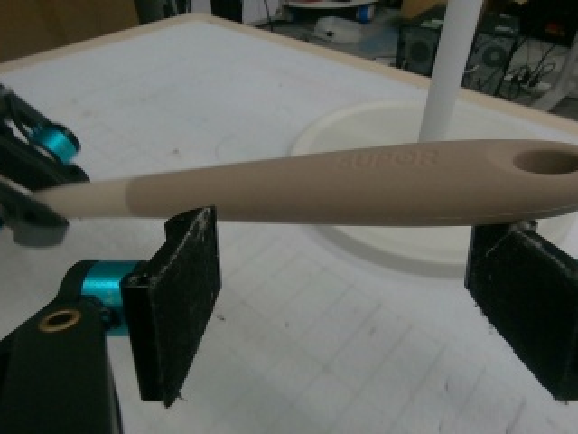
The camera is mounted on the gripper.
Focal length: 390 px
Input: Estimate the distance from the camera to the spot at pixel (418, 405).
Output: 17.3 centimeters
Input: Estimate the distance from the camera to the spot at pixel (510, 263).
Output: 7.9 centimeters
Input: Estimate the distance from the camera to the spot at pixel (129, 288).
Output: 6.8 centimeters
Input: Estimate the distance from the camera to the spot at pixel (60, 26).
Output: 145.7 centimeters
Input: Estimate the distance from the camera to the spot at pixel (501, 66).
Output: 147.4 centimeters
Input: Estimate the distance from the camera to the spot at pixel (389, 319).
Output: 20.7 centimeters
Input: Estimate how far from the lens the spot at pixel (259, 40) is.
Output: 54.2 centimeters
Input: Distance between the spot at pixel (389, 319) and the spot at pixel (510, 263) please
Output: 13.6 centimeters
